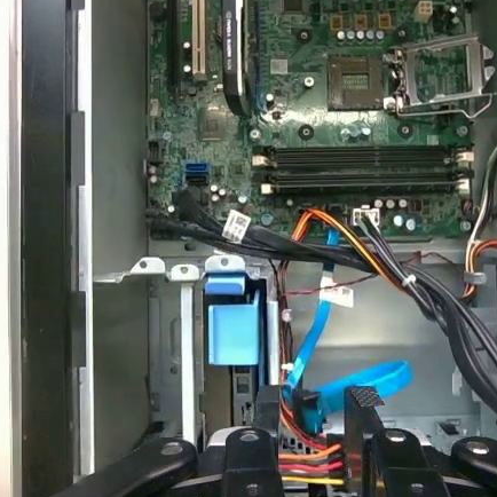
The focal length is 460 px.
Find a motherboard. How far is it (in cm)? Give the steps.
Pixel: (318, 77)
Opposite edges: (149, 95), (481, 95)
Span in pixels = 481 - 149 = 332 px
Real span: about 24.3 cm
Distance = focal length * real span / span in pixels = 460 * 24.3 / 332 = 33.7 cm
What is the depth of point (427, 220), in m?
0.340
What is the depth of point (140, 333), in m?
0.330
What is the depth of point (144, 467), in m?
0.098
